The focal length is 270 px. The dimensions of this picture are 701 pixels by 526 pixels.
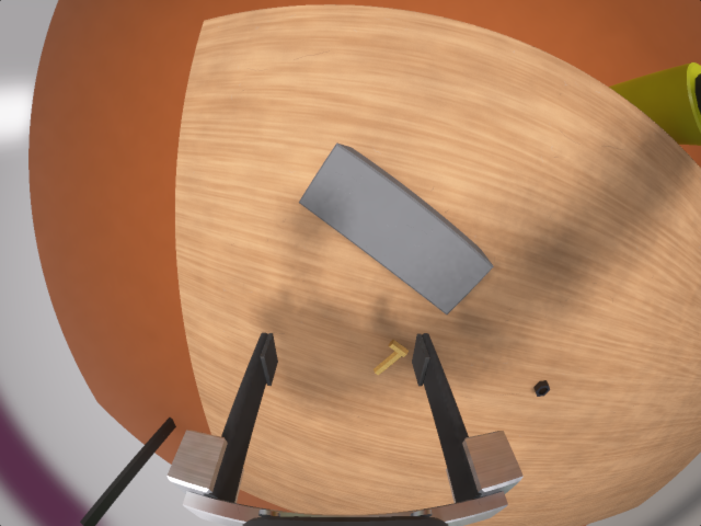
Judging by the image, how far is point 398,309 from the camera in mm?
225

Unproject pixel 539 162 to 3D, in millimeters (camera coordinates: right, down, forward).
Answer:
(140, -74, 159)

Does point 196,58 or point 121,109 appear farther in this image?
point 121,109

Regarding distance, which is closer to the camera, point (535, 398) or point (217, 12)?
point (535, 398)

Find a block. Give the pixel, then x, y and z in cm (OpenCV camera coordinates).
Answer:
(395,228), at (2.7, -2.0, 15.9)

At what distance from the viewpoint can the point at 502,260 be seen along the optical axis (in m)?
0.191

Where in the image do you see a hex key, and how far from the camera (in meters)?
(392,357), 0.235 meters

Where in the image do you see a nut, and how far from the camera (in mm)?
[540,389], 220 mm

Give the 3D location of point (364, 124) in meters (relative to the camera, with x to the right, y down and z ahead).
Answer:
(0.010, -0.101, 0.181)

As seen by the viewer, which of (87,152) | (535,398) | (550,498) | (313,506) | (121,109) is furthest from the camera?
(87,152)

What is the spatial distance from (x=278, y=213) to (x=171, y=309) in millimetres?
1497

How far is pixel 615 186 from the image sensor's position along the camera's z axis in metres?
0.144

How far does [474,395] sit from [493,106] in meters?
0.265

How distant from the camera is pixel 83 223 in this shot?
1.349 metres

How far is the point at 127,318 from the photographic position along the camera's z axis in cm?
152.3

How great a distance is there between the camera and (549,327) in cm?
19.8

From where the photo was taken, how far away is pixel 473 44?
0.458 feet

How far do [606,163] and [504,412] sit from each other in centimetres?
27.0

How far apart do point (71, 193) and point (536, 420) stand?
109.43 inches

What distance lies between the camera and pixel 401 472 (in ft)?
1.041
